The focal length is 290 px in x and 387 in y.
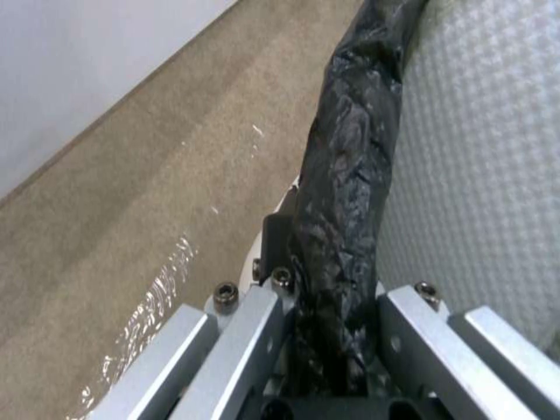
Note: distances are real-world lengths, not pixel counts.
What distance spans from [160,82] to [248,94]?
0.200 m

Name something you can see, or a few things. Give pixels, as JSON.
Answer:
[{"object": "black liner", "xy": [344, 175]}]

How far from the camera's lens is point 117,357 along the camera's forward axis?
1.351 ft

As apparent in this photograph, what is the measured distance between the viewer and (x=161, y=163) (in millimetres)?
554

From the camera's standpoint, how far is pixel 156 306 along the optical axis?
1.488 feet

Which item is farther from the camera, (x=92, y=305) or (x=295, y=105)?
(x=295, y=105)

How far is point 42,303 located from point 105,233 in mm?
109

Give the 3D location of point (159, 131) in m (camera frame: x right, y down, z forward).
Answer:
(-0.245, -0.118, 0.581)

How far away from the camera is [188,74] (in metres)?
0.662

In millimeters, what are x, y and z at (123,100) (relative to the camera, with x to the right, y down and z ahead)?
(-314, -164, 572)

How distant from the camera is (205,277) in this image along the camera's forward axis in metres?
0.496

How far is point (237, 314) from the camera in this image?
0.082 m

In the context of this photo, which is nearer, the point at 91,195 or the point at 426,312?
the point at 426,312

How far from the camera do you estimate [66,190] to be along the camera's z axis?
1.574 feet

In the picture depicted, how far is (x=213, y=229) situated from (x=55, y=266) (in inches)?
9.63

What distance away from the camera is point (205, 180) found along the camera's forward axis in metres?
0.569

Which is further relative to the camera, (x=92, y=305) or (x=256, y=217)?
(x=256, y=217)

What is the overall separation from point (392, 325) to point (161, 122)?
23.62 inches
